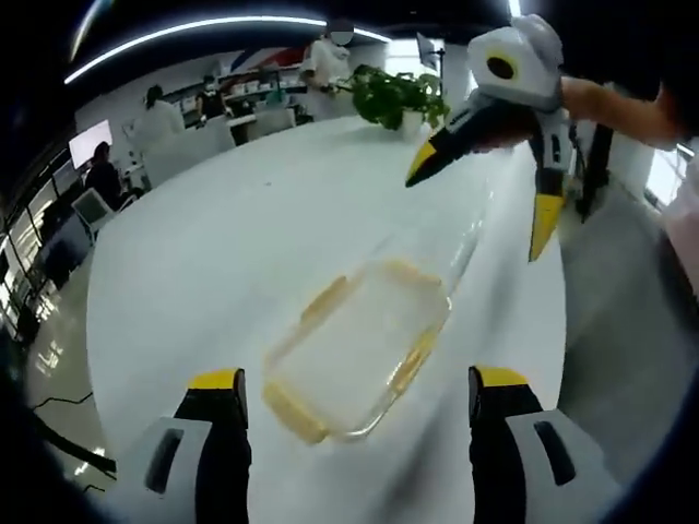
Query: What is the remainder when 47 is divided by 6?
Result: 5
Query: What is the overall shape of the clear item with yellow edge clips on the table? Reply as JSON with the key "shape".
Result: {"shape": "rectangle with rounded corners"}
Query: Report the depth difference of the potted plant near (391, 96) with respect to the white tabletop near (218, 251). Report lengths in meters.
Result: Just about 0.311 m.
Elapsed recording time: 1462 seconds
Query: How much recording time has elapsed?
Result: 1462 seconds
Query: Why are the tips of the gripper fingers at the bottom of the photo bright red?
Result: They aren't red; the tips of those gripper fingers are yellow.
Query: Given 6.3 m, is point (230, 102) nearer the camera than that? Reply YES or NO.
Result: YES.
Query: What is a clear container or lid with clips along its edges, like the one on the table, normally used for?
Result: Storing food
